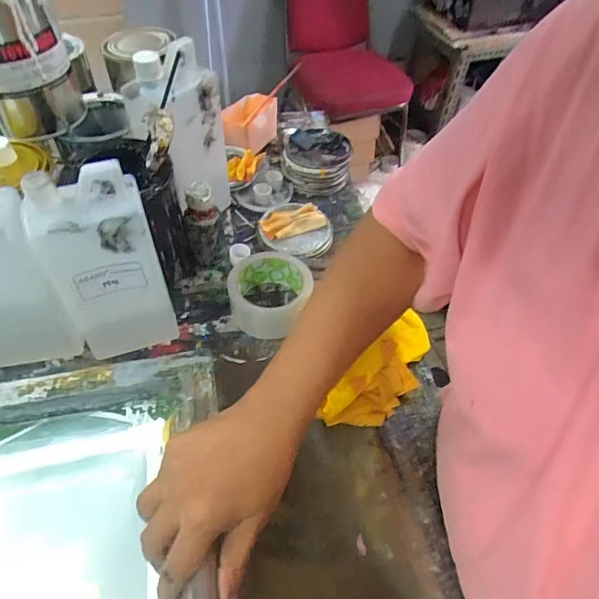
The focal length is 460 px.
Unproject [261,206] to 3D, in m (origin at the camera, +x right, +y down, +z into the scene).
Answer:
(-0.056, -0.138, 0.687)

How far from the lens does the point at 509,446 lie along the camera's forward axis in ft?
0.926

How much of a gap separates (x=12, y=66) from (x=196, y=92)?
6.91 inches

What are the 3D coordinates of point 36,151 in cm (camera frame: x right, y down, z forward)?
(-28.4, -15.9, 50.1)

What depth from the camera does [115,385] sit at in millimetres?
456

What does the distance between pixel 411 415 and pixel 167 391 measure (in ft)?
0.838

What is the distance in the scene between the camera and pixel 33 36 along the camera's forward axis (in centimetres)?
44.9

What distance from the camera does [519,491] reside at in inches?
11.02

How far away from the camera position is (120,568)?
393 millimetres

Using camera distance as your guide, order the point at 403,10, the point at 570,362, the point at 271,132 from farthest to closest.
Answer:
the point at 403,10, the point at 271,132, the point at 570,362

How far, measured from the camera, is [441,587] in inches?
15.31

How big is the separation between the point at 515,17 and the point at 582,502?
2.214 m

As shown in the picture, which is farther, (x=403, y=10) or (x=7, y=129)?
(x=403, y=10)

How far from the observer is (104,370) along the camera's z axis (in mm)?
465

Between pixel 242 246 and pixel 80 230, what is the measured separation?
0.264 m

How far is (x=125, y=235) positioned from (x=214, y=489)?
0.223 m

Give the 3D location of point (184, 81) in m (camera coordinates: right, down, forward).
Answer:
(-0.123, -0.235, 0.499)

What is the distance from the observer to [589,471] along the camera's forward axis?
0.764ft

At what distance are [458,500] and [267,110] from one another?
654 mm

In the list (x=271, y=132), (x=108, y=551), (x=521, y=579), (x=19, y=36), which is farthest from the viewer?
(x=271, y=132)

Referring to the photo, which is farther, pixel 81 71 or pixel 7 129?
pixel 81 71

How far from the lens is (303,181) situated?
698 millimetres

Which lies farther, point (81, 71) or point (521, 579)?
point (81, 71)
